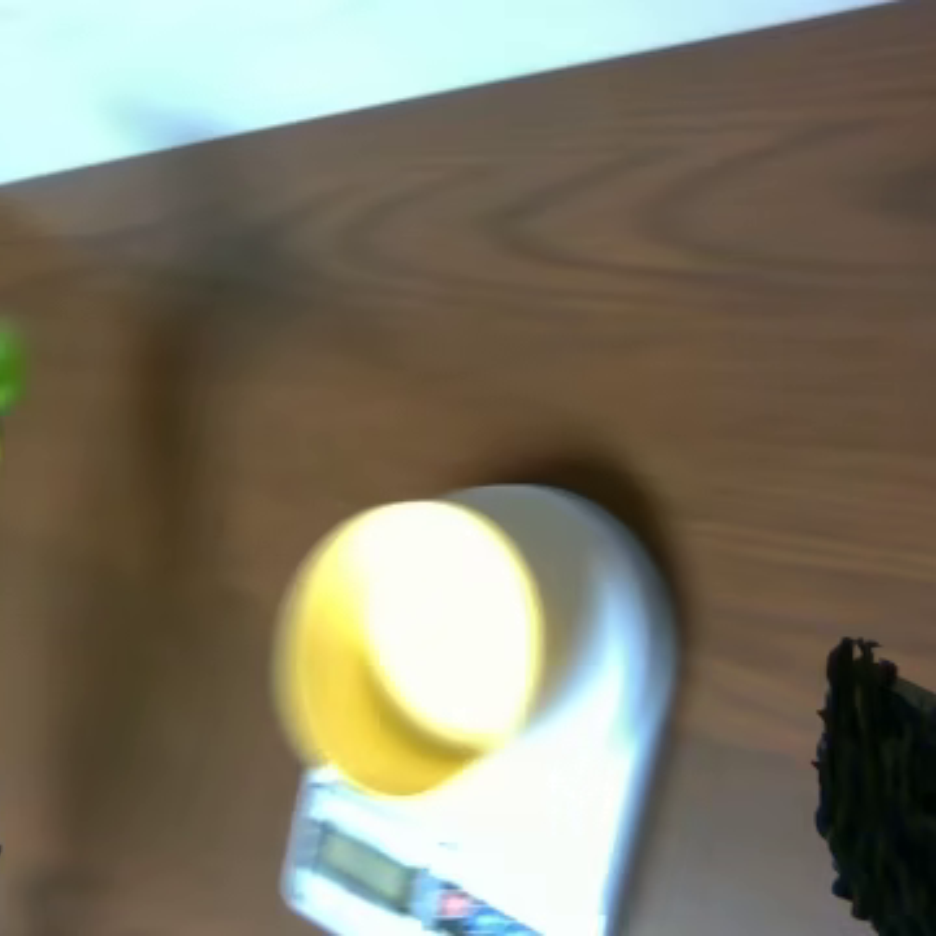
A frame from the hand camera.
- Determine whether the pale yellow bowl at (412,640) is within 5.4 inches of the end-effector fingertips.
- No
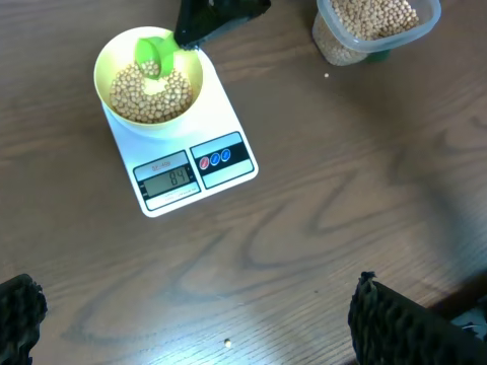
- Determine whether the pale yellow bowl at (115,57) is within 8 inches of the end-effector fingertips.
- No
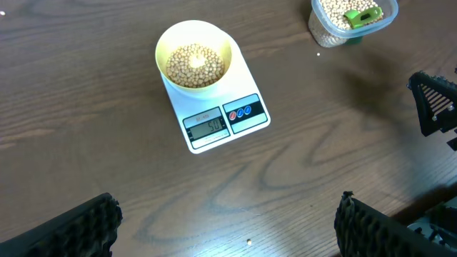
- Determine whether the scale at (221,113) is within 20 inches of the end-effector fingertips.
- Yes
